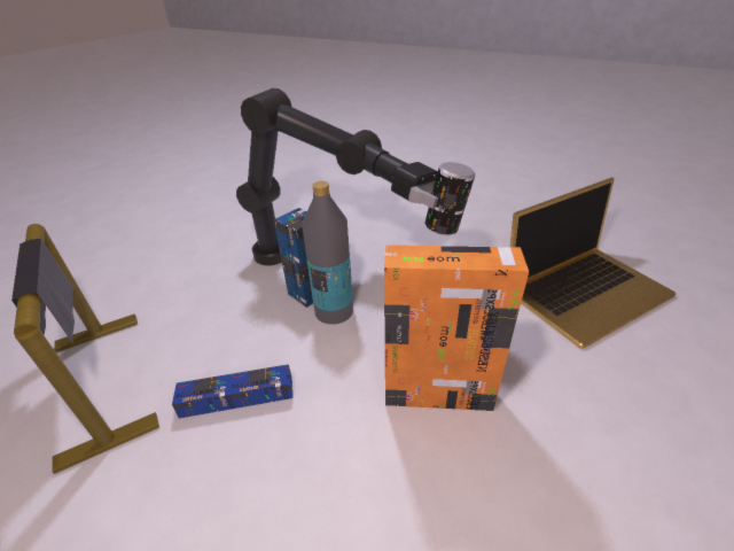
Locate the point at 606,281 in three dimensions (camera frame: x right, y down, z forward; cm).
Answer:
(56.0, 1.5, 99.1)

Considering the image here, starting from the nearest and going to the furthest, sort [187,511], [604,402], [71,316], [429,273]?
[429,273] → [187,511] → [71,316] → [604,402]

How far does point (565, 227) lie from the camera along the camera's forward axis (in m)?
0.99

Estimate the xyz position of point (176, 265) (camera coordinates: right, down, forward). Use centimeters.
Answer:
(-50.6, -2.6, 112.0)

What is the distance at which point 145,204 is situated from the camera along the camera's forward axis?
55.10 inches

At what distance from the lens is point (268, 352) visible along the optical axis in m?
0.87

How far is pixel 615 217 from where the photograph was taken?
1.24 m

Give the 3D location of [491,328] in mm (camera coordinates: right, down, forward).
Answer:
(183, 78, 622)

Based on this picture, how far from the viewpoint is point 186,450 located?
2.303ft

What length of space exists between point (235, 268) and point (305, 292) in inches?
10.43

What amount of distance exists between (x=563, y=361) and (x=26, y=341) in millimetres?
873

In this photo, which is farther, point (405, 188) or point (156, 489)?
point (405, 188)

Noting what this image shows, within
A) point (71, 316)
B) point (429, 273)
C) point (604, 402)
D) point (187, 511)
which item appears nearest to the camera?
point (429, 273)

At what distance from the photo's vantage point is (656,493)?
62.5 centimetres

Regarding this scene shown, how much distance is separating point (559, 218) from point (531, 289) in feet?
0.56

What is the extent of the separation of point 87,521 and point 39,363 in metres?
0.25

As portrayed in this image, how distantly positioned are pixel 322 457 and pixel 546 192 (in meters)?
1.11

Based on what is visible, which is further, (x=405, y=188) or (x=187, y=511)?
(x=405, y=188)

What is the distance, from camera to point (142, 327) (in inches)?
36.91

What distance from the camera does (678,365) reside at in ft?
2.65

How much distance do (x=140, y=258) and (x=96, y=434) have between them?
0.59 m

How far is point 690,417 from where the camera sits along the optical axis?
2.365 ft

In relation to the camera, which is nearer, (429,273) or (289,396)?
(429,273)
